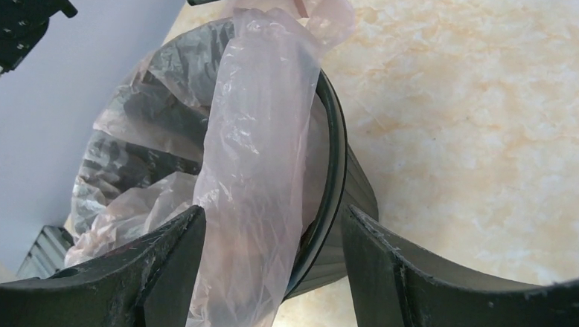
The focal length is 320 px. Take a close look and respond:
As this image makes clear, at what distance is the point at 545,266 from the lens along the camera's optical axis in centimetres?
34.2

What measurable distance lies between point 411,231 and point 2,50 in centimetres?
44.0

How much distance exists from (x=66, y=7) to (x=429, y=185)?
415mm

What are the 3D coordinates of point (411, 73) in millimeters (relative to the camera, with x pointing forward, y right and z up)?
(466, 175, 130)

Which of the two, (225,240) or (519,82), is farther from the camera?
(519,82)

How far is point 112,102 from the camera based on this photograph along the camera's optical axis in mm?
275

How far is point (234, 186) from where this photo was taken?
161mm

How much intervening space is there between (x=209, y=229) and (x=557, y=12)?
0.503m

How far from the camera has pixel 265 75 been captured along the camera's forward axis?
0.180 m

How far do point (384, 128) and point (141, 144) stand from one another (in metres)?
0.320

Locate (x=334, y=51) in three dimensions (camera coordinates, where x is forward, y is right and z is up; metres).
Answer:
(0.533, 0.074, 0.184)

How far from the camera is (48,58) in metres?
0.627

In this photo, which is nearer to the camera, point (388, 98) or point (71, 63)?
point (388, 98)

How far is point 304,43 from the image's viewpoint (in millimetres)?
196

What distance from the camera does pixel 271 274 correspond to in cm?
16.0

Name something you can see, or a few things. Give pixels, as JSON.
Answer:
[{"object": "bag film", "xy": [255, 136]}]

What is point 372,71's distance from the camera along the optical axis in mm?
493

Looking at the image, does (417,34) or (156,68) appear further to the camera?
(417,34)
